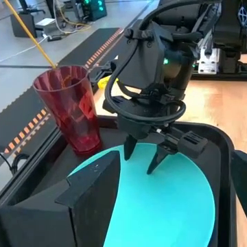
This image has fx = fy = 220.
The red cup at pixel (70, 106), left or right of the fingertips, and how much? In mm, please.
153 mm to the left or so.

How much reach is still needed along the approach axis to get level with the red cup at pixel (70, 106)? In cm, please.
Around 25.7 cm to go.

